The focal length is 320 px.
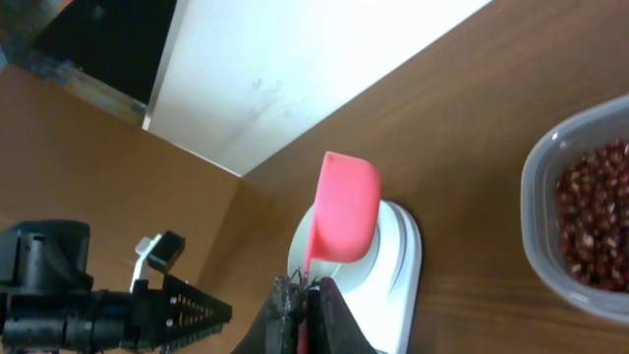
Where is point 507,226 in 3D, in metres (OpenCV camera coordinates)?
(0.169, 0.043, 0.273)

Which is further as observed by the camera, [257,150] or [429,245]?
[257,150]

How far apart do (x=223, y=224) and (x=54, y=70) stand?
2.366ft

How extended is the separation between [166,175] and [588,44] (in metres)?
1.084

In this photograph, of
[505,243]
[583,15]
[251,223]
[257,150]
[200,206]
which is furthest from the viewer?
[200,206]

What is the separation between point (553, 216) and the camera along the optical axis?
18.9cm

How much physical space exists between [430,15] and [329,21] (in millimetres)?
163

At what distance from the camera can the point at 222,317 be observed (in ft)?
1.096

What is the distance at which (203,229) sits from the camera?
1.084 m

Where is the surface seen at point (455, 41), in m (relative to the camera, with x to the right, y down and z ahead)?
(0.213, -0.199, 0.469)

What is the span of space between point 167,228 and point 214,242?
0.156m

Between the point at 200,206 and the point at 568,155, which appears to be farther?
the point at 200,206

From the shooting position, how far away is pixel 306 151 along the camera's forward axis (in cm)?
75.8

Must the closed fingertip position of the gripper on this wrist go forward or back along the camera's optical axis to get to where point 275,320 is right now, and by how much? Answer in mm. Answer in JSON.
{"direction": "back", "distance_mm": 28}

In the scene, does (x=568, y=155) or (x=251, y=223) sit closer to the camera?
(x=568, y=155)

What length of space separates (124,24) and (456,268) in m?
1.330

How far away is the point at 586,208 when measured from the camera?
18.2 centimetres

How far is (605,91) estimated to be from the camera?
0.851 ft

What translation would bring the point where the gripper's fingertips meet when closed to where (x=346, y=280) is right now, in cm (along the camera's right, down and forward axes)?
(3.5, 6.8, 22.1)

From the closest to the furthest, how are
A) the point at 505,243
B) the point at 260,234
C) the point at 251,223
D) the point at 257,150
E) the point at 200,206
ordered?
1. the point at 505,243
2. the point at 260,234
3. the point at 251,223
4. the point at 257,150
5. the point at 200,206

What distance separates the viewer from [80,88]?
40.09 inches

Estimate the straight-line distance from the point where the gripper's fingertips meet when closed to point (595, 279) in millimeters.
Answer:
162

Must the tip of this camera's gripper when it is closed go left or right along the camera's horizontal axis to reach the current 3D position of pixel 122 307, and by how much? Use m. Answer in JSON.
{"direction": "left", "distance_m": 0.194}

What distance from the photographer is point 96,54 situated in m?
1.062

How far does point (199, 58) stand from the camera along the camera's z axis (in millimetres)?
716

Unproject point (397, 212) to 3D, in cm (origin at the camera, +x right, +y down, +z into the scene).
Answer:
(9.4, 4.0, 35.1)

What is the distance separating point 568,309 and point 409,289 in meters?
0.121
